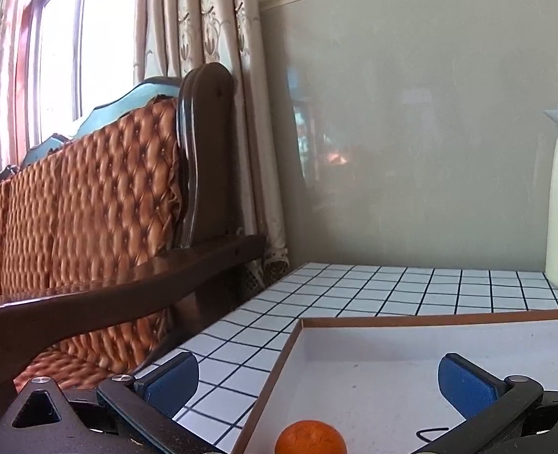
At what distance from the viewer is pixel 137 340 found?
62.1 centimetres

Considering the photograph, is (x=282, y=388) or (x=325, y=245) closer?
(x=282, y=388)

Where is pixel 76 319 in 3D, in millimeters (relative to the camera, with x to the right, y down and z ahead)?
(-221, 92, 344)

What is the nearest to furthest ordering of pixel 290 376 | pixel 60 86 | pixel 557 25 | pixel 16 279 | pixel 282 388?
pixel 282 388, pixel 290 376, pixel 557 25, pixel 16 279, pixel 60 86

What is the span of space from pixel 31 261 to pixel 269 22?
912 mm

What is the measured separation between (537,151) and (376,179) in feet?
0.975

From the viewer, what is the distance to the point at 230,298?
0.645 m

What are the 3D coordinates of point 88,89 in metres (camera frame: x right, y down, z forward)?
(-0.752, -0.551, 1.232)

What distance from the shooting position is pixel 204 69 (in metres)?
0.626

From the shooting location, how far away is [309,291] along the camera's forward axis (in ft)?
1.776

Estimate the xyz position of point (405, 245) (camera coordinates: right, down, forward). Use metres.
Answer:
(0.229, 0.031, 0.641)

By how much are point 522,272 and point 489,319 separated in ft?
0.960

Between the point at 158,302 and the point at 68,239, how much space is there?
497mm

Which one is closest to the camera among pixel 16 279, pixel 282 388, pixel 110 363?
pixel 282 388

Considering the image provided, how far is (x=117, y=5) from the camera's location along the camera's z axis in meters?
1.088

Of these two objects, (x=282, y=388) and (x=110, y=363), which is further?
(x=110, y=363)

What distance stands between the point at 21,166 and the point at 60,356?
80.3 cm

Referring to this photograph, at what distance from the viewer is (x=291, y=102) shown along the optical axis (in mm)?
710

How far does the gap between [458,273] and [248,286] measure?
39.5 cm

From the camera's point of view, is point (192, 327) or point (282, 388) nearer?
point (282, 388)

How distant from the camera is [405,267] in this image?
1.955 ft

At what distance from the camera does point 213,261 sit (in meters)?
0.556

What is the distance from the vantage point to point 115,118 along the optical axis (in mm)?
783
